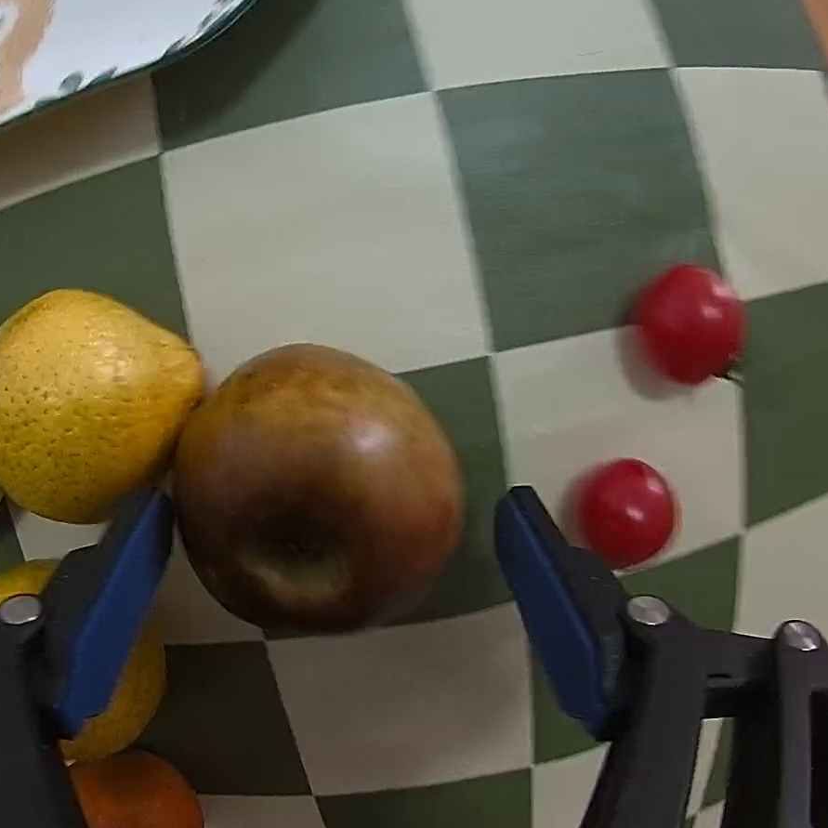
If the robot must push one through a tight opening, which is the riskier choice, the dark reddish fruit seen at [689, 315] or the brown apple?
the brown apple
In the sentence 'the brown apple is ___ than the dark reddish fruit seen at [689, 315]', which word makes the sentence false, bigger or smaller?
smaller
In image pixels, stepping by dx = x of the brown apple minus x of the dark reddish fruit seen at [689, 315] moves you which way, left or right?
left
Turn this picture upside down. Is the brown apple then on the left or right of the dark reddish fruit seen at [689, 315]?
right
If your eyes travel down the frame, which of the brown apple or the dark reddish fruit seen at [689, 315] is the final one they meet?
the brown apple
